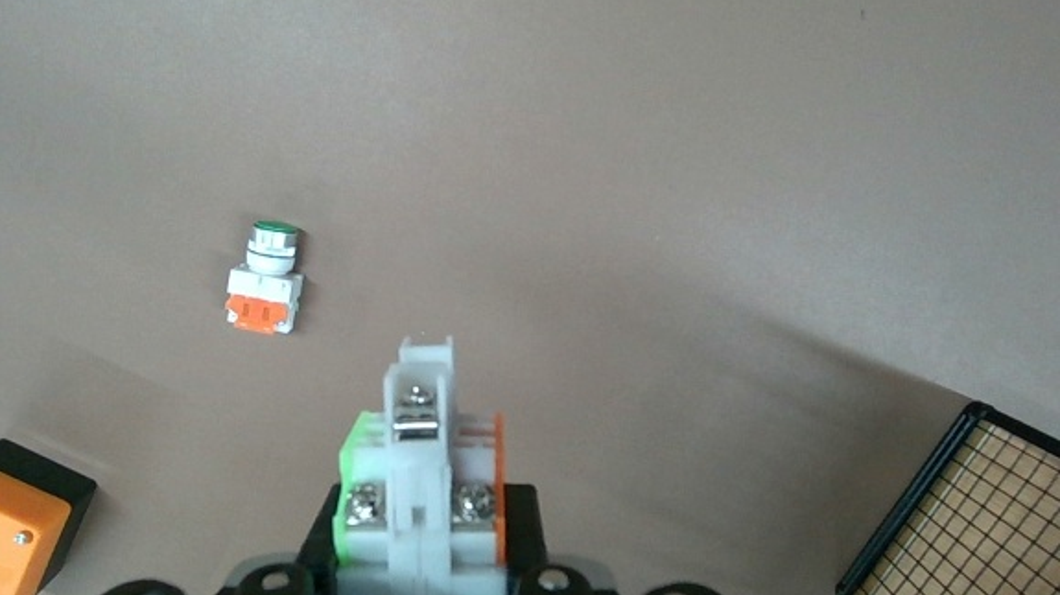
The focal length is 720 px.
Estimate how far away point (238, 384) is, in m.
0.45
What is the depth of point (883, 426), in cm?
45.4
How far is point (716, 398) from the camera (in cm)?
45.2
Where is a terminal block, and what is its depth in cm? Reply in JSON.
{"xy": [419, 525], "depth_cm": 12.9}
